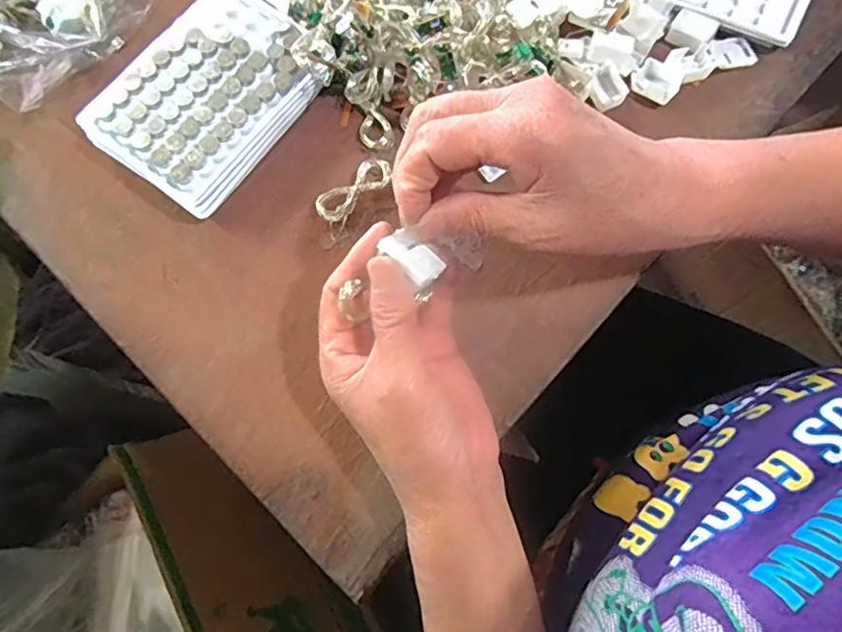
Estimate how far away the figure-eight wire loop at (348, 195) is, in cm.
34.4
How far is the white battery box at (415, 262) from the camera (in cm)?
25.8
